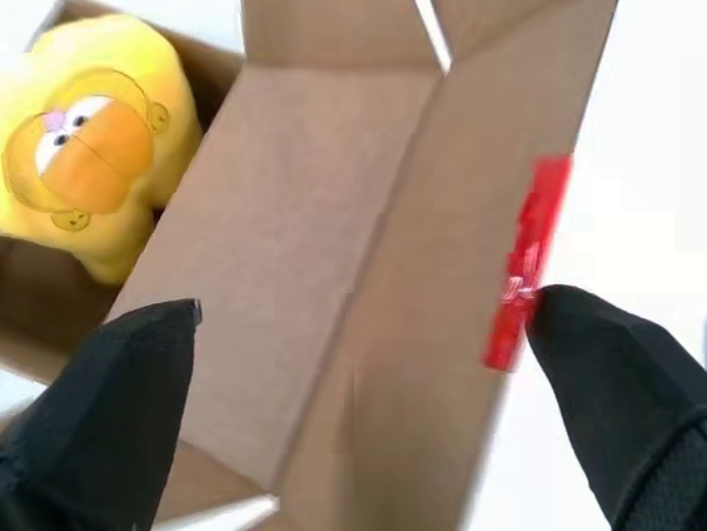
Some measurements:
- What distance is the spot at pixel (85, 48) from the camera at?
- 18.6 centimetres.
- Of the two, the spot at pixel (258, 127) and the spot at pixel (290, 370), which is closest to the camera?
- The spot at pixel (290, 370).
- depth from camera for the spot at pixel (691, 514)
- 5.9 centimetres.
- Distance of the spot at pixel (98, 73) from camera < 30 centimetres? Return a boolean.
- True
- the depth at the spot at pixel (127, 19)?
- 20.4 centimetres.
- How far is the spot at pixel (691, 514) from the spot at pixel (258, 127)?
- 19.4 centimetres.
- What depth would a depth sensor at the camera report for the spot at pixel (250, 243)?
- 19.5 centimetres.
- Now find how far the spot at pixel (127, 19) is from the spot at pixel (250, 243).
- 10.9 centimetres.
